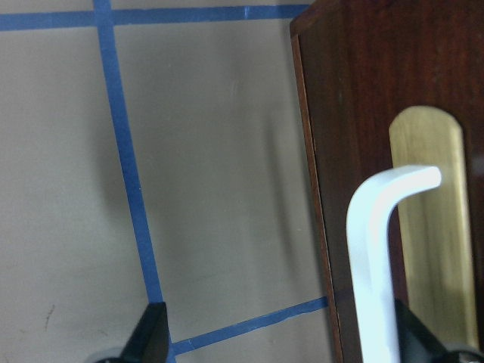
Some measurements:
Prompt: Is the white handle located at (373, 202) less than 1 inch away from the gripper tips or not?
Response: no

